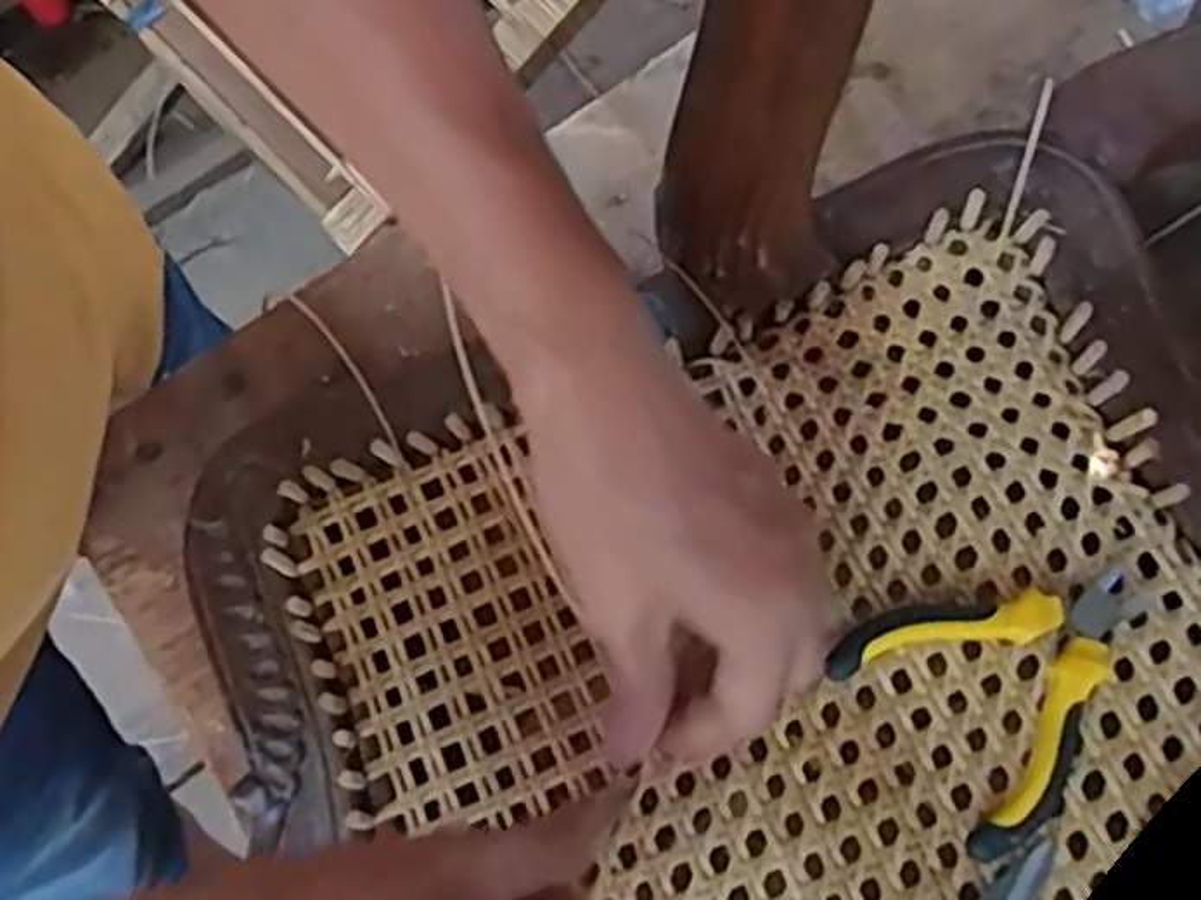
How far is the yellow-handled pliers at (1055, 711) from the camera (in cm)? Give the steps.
Edge pixels: (826, 674), (1148, 603)
True size across the view ≈ 10.8 cm
Size in the image = √((1148 − 826)² + (674 − 603)²) = 330 px
Focal length ≈ 1130 px
Depth = focal length × true size ÷ size in the image = 1130 × 10.8 ÷ 330 = 37.0 cm
